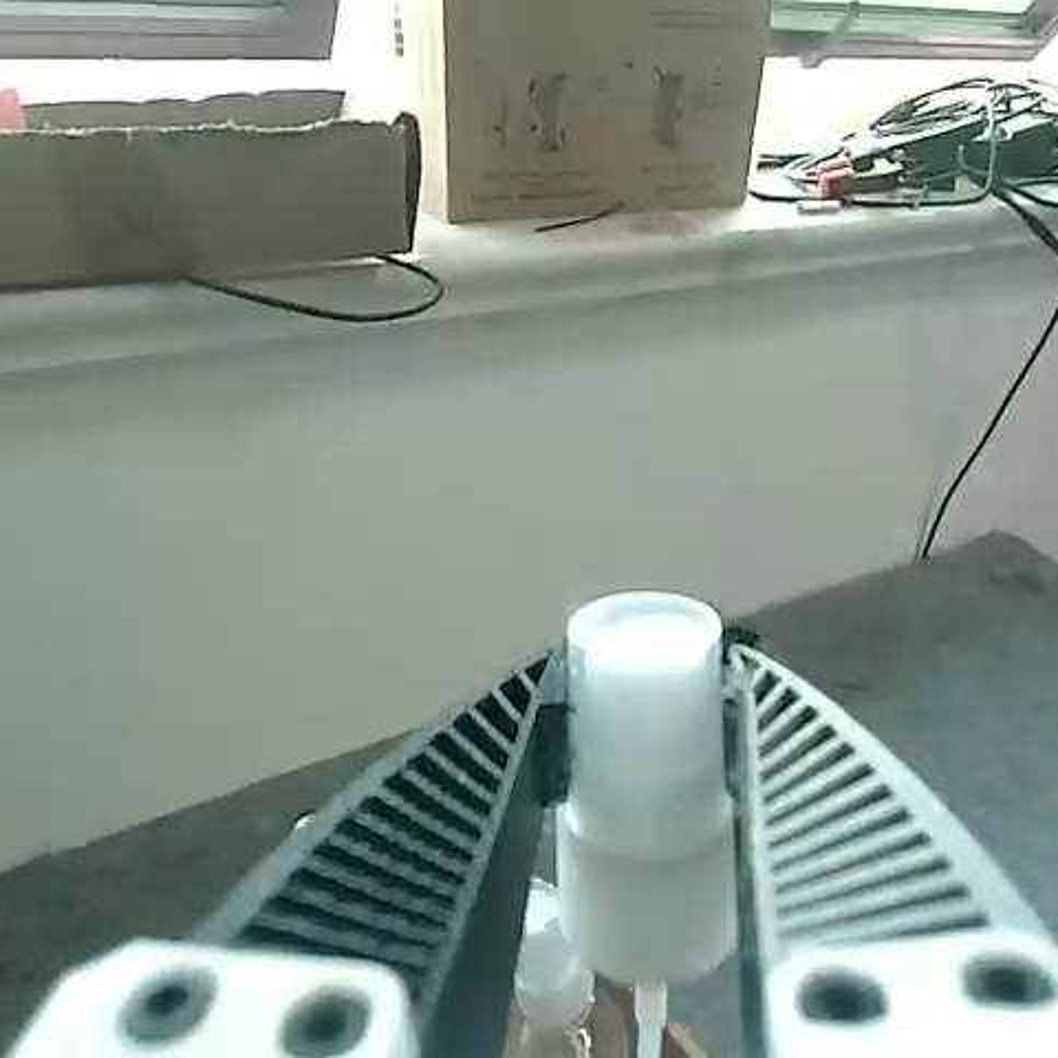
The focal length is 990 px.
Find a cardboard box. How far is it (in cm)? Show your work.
Pixel: (34, 208)
Endpoints: (158, 129), (166, 279)
Size in the image = √((166 - 158)² + (279 - 129)²) = 150 px
True size ≈ 5.2 cm
Distance from the camera = focal length × true size / size in the image = 990 × 5.2 / 150 = 34.3 cm
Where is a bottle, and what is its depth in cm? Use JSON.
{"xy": [554, 986], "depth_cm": 27.2}
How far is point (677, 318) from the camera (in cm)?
54.8
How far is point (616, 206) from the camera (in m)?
0.53
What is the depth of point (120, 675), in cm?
45.7
